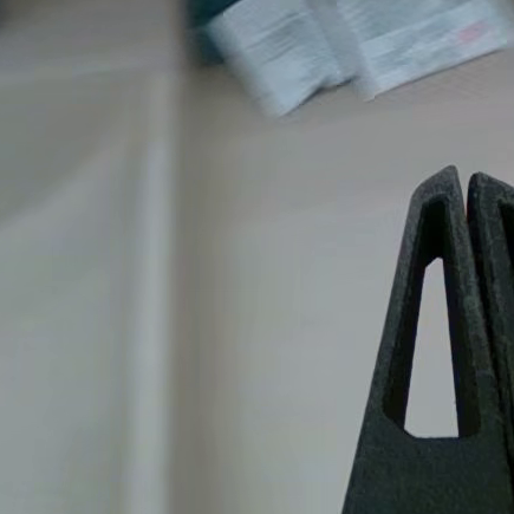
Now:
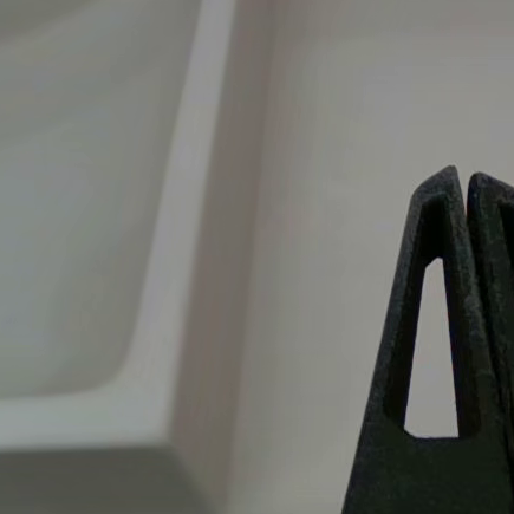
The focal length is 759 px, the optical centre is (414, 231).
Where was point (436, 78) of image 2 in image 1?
[340, 239]
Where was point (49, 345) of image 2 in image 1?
out of view
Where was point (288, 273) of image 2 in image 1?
[238, 427]
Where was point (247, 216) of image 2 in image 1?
[199, 384]
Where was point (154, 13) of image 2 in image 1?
[97, 208]
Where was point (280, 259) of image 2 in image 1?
[230, 416]
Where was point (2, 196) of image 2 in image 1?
out of view
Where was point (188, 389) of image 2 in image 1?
out of view
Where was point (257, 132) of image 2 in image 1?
[198, 310]
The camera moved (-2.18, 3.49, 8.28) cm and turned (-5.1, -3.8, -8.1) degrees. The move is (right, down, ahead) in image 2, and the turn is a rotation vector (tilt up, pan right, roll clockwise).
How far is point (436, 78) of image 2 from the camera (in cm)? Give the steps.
In image 1: (340, 239)
Lens distortion: small
Without the rotation = (340, 239) rotated by (5.1, 3.8, 8.1) degrees = (395, 165)
Disparity in y = 165 − 78 = 87 px
Pixels from centre = 165 − 231 = -66 px
Depth = (focal length × move down − pixels from centre × move ahead) ÷ disparity = (759 × 3.49 − (-66) × 8.28) ÷ 87 = (2648.91 − (-546.48)) ÷ 87 = 3195.39 ÷ 87 = 36.7 cm
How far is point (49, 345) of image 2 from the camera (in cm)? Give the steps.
In image 1: out of view, so can't triangulate
Depth by eye ≈ 32.7 cm
